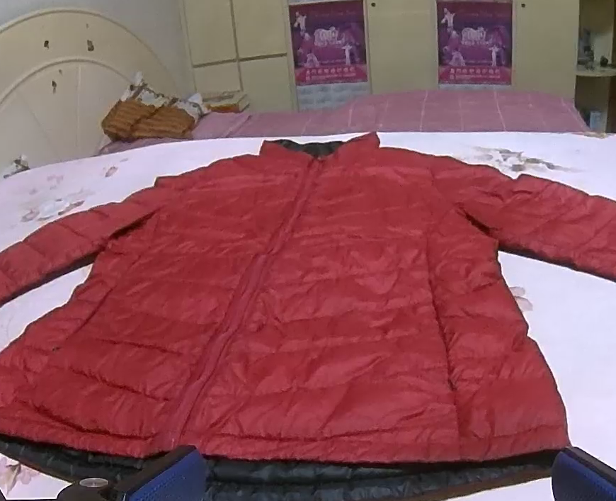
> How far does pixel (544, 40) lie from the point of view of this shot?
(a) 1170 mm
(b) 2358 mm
(b)
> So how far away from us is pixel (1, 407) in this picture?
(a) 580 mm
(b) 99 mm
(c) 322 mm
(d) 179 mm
(c)
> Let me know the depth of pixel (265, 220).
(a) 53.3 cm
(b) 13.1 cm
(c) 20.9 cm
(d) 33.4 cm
(a)
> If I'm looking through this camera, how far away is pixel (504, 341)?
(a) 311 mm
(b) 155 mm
(a)
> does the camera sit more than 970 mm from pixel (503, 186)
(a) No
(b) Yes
(a)
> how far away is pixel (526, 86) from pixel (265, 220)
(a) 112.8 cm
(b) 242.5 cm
(b)
